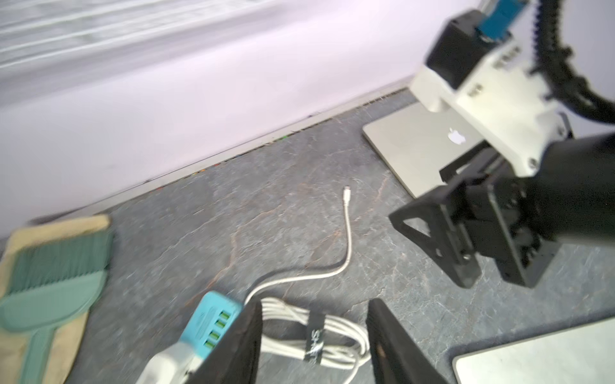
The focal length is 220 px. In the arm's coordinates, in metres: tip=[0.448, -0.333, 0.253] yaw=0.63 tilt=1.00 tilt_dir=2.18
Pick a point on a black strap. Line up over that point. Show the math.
Black strap: at (312, 335)
Spot straight below the gripper: (303, 321)
Error right in the picture ≈ 0.010 m
Error up in the picture ≈ -0.015 m
Picture right, in the arm's axes = (cos(yaw), sin(yaw)) = (cos(0.63), sin(0.63)) = (0.808, 0.589)
Picture up, in the arm's axes = (-sin(yaw), cos(yaw)) = (-0.589, 0.808)
Move = error right · picture right + error up · picture up = 0.010 · (0.808, 0.589) + (-0.015) · (-0.589, 0.808) = (0.017, -0.006) m
New position = tip + move = (0.448, -0.333) + (0.017, -0.006) = (0.465, -0.339) m
Length of the move = √(0.017² + (-0.006)²) = 0.018 m
Lined up already (within 0.02 m)? 0.018 < 0.02, so yes
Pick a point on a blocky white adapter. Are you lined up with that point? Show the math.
Blocky white adapter: at (167, 362)
Spot straight below the gripper: (303, 321)
Error right in the picture ≈ -0.144 m
Error up in the picture ≈ -0.036 m
Picture right, in the arm's axes = (cos(yaw), sin(yaw)) = (cos(0.63), sin(0.63)) = (0.808, 0.589)
Picture up, in the arm's axes = (-sin(yaw), cos(yaw)) = (-0.589, 0.808)
Move = error right · picture right + error up · picture up = -0.144 · (0.808, 0.589) + (-0.036) · (-0.589, 0.808) = (-0.095, -0.114) m
New position = tip + move = (0.448, -0.333) + (-0.095, -0.114) = (0.353, -0.447) m
Length of the move = √((-0.095)² + (-0.114)²) = 0.148 m
Lined up (within 0.02 m)? 0.148 ≥ 0.02, so no
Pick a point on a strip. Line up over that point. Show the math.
Strip: at (207, 309)
Spot straight below the gripper: (303, 321)
Error right in the picture ≈ -0.124 m
Error up in the picture ≈ 0.012 m
Picture right, in the arm's axes = (cos(yaw), sin(yaw)) = (cos(0.63), sin(0.63)) = (0.808, 0.589)
Picture up, in the arm's axes = (-sin(yaw), cos(yaw)) = (-0.589, 0.808)
Move = error right · picture right + error up · picture up = -0.124 · (0.808, 0.589) + 0.012 · (-0.589, 0.808) = (-0.107, -0.063) m
New position = tip + move = (0.448, -0.333) + (-0.107, -0.063) = (0.341, -0.396) m
Length of the move = √((-0.107)² + (-0.063)²) = 0.124 m
Lined up already (within 0.02 m)? 0.124 ≥ 0.02, so no
